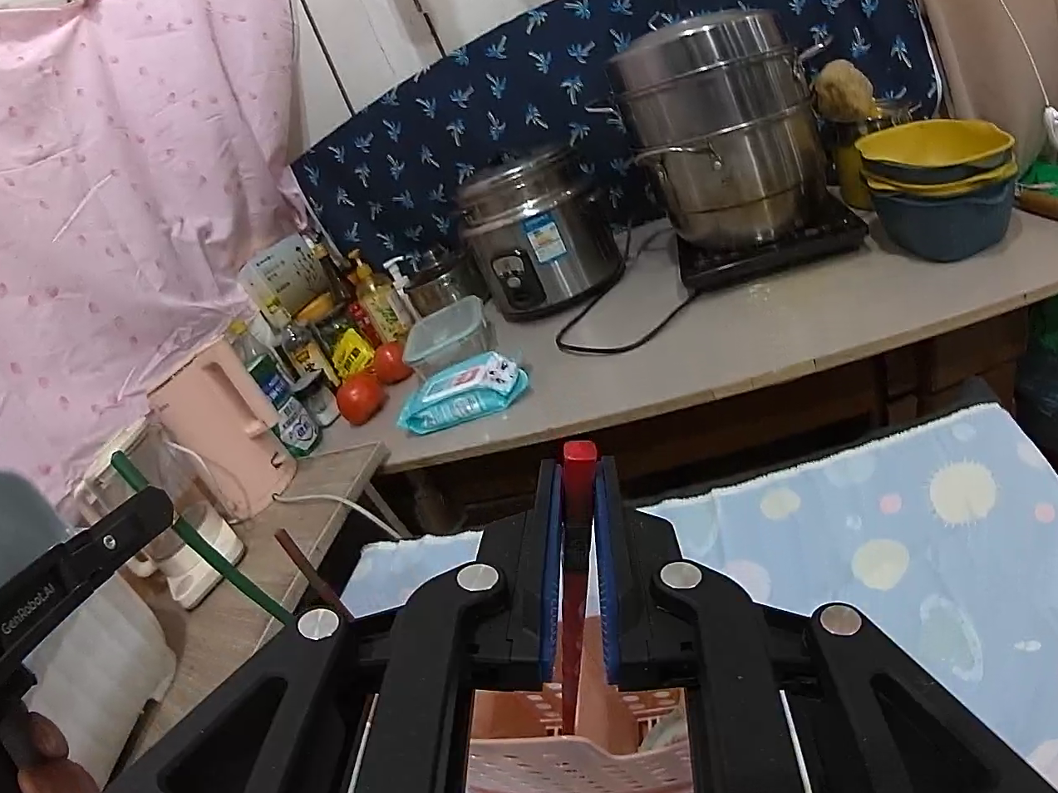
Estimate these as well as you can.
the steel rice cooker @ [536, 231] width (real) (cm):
23.4
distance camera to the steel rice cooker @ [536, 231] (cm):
79.9
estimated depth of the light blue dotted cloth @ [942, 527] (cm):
29.8
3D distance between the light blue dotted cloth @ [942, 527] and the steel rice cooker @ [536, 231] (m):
0.684
